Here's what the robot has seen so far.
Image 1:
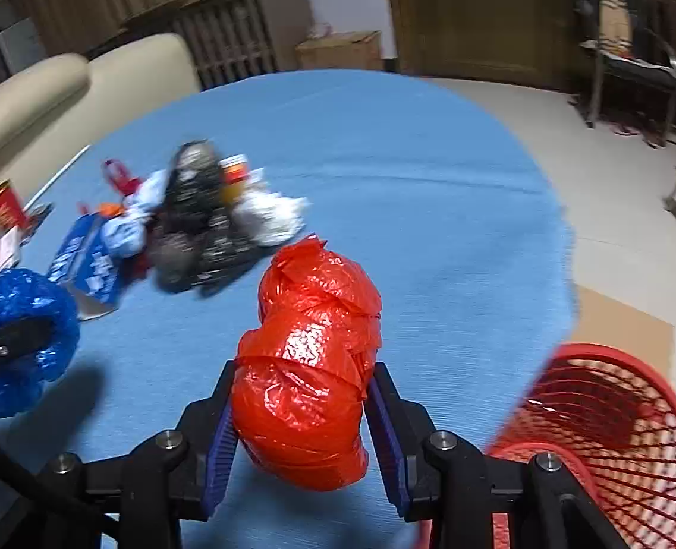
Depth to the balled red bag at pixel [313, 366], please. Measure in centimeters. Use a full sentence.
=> The depth of the balled red bag at pixel [313, 366] is 9.4 centimeters.
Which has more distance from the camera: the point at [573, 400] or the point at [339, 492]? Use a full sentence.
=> Between the point at [339, 492] and the point at [573, 400], the one lying at greater depth is the point at [573, 400].
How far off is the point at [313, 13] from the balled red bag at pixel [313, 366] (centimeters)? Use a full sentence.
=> A string stretched from the balled red bag at pixel [313, 366] to the point at [313, 13] would measure 275.5 centimeters.
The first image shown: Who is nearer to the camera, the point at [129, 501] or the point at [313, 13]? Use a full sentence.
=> Between the point at [129, 501] and the point at [313, 13], the one more in the foreground is the point at [129, 501].
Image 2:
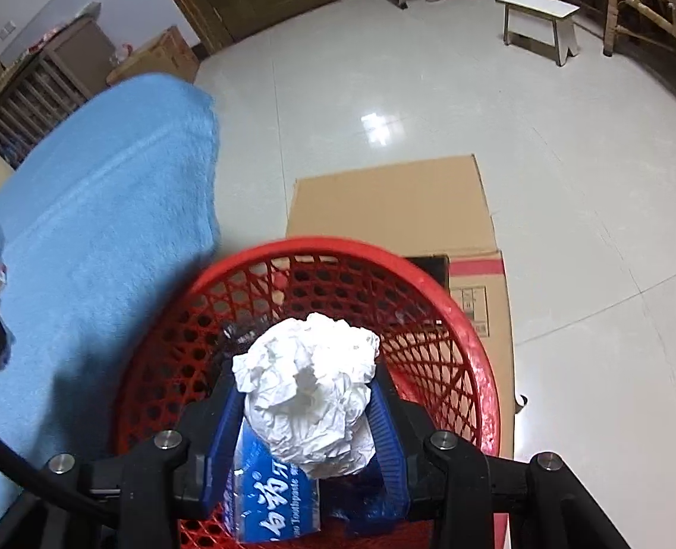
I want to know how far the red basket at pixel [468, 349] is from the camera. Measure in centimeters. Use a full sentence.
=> The picture puts the red basket at pixel [468, 349] at a depth of 16.9 centimeters.
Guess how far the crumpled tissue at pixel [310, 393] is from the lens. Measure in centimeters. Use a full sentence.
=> The distance from the camera to the crumpled tissue at pixel [310, 393] comes out to 10.3 centimeters.
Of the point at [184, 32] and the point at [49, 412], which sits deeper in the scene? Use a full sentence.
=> Of the point at [184, 32] and the point at [49, 412], the one with the larger depth is the point at [184, 32].
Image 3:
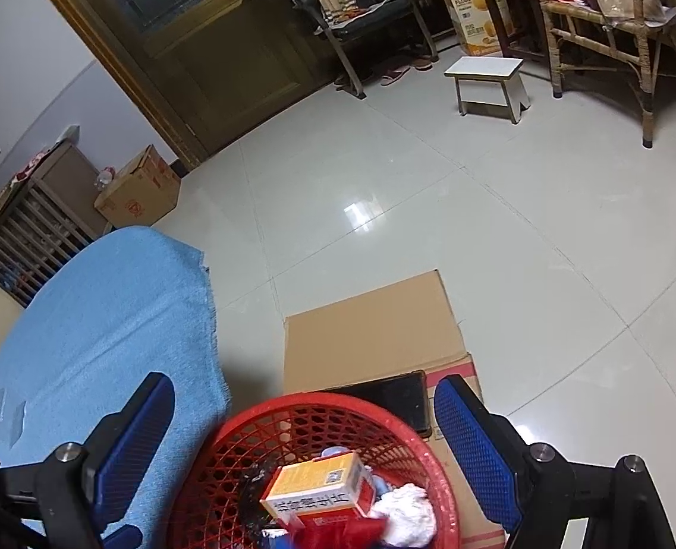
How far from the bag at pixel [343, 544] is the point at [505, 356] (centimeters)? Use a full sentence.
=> Going straight from the point at [505, 356] to the bag at pixel [343, 544] covers 68.8 centimeters.
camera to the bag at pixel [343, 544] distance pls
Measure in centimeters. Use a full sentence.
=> The depth at the bag at pixel [343, 544] is 22.1 centimeters.
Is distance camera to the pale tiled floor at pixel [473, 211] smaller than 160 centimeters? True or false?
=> True
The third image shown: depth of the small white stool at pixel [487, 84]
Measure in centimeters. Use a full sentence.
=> The depth at the small white stool at pixel [487, 84] is 121.7 centimeters.
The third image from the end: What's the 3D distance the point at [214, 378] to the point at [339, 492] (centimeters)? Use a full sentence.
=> In the real scene, the point at [214, 378] and the point at [339, 492] are separated by 10.8 centimeters, point to point.
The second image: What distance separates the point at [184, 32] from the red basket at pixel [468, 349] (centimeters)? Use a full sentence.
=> The distance separating the point at [184, 32] and the red basket at pixel [468, 349] is roughly 270.2 centimeters.
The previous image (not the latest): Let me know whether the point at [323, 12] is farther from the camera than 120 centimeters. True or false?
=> True
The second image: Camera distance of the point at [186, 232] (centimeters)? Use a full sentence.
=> Measured from the camera, the point at [186, 232] is 23.8 centimeters away.
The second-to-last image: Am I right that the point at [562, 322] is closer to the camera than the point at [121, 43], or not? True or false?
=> True
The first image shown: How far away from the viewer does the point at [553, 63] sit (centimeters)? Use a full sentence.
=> Seen from the camera, the point at [553, 63] lies at a depth of 188.5 centimeters.
